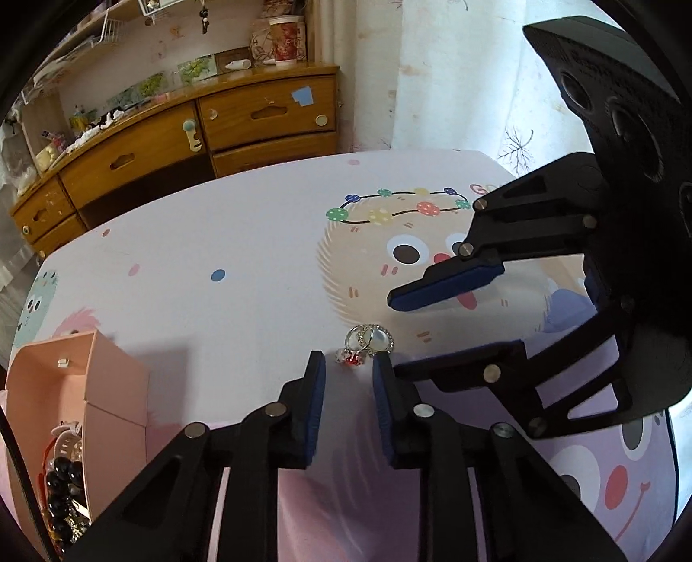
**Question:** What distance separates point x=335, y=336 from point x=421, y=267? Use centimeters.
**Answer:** 7.4

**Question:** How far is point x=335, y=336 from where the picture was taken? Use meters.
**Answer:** 0.139

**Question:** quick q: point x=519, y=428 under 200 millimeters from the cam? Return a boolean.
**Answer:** true

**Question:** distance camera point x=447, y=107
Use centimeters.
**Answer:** 28.5

